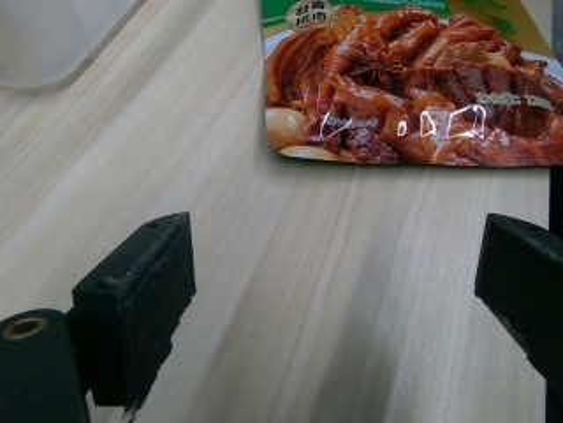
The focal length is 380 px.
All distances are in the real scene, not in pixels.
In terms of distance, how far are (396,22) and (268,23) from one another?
2.62 inches

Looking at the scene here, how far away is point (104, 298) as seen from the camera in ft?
0.21

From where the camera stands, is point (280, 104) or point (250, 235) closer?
point (250, 235)

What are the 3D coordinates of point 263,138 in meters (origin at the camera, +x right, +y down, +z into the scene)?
(-0.008, -0.032, 0.167)

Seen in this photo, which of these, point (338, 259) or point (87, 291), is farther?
point (338, 259)

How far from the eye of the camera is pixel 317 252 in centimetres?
14.3

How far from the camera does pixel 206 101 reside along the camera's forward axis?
0.575 ft

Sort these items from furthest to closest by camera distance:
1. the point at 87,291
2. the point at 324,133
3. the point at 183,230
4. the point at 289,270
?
the point at 324,133
the point at 289,270
the point at 183,230
the point at 87,291

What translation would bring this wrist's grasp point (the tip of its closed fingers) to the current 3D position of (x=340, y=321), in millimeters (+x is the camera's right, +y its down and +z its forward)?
(5, 31, 19)

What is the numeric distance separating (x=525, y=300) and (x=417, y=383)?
0.06 meters

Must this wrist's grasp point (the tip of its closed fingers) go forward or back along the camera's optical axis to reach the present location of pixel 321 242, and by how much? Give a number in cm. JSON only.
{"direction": "forward", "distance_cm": 3.3}

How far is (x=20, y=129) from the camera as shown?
16.0cm

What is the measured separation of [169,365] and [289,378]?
0.04m

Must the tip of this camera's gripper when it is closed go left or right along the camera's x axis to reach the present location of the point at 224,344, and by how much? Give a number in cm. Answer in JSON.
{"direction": "left", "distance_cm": 3.4}

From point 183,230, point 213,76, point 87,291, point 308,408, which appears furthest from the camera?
point 213,76

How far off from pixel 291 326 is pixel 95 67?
0.480 ft

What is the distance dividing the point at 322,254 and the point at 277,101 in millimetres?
73

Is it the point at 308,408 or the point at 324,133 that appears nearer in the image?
the point at 308,408

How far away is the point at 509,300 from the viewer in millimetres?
82

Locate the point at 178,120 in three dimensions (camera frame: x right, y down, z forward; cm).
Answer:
(-4.5, -3.9, 16.9)

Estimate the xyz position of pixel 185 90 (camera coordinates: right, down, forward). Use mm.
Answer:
(-44, -55, 177)

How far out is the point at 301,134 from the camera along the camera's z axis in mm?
162

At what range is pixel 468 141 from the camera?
0.544 feet

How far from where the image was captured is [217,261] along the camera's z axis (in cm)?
13.9

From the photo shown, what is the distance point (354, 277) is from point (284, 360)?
0.04 meters

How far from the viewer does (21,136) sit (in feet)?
0.52

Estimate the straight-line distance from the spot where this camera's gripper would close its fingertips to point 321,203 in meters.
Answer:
0.04
